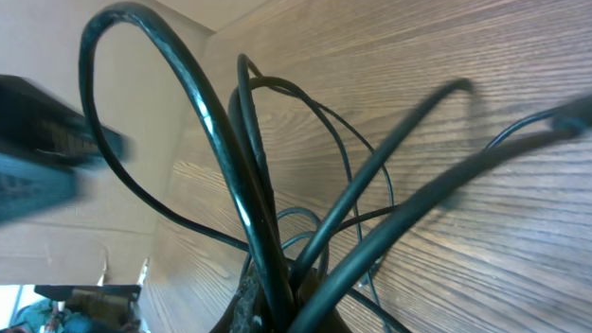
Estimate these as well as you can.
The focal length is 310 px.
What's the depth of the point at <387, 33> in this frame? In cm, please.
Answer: ~36.9 cm.
